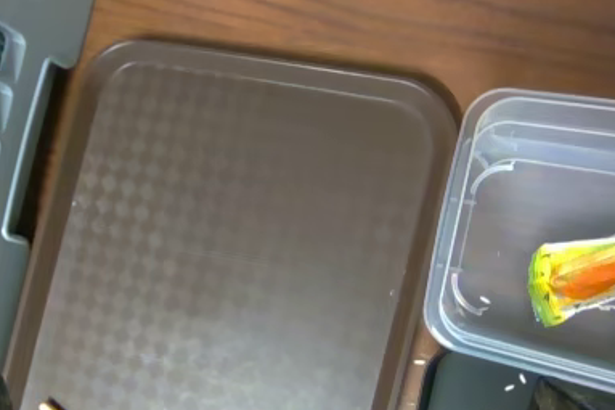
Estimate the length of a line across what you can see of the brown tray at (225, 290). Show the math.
Real size ~ 30.9 cm
Opposite edges: (33, 260), (412, 337)
Apparent size = sqrt((412 - 33)**2 + (337 - 260)**2) = 387 px
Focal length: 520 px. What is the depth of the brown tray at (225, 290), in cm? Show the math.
Distance from the camera = focal length * real size / apparent size = 520 * 30.9 / 387 = 41.5 cm
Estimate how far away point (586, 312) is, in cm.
32.3
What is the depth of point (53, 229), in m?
0.436
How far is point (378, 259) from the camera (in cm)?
36.5
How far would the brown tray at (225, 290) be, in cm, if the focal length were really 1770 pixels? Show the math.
Distance from the camera = focal length * real size / apparent size = 1770 * 30.9 / 387 = 141.3 cm
